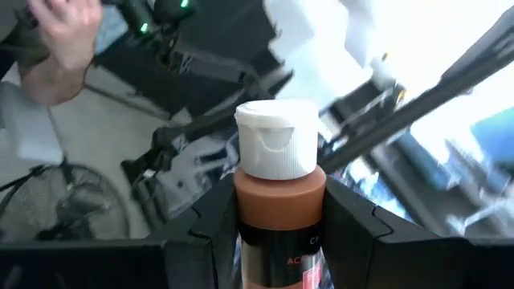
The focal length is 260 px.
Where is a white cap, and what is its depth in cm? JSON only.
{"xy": [277, 139], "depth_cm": 8.3}
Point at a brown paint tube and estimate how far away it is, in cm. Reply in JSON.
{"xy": [279, 208], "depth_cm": 8.3}
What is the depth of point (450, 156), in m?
2.757
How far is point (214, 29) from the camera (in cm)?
278.9
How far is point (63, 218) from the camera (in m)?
0.959
